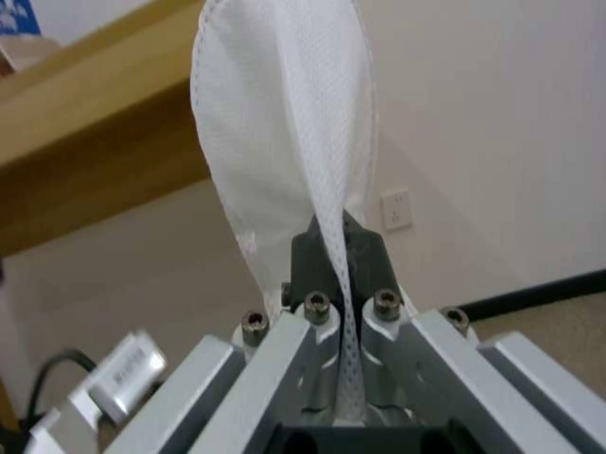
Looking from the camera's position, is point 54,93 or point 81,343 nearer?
point 54,93

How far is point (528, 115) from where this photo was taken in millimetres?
846

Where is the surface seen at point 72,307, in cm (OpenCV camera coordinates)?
(-91.0, 23.1, 118.2)

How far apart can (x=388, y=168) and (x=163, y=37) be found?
67.2 centimetres

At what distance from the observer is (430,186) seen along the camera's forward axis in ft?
3.051

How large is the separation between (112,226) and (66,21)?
1.640 feet

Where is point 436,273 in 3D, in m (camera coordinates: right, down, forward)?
(0.417, 0.108, 0.975)

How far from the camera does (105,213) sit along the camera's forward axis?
0.987 meters

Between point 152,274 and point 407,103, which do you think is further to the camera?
point 152,274

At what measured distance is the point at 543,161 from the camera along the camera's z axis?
86.1 cm

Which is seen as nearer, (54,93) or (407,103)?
(54,93)

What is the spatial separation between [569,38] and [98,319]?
1.662m

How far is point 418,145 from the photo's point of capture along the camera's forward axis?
2.995 feet

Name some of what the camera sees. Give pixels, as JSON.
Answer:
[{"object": "slipper", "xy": [284, 127]}]

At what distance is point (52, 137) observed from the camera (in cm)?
55.2

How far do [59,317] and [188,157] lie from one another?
2.673ft

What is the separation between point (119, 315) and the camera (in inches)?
45.68

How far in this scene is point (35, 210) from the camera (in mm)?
1009
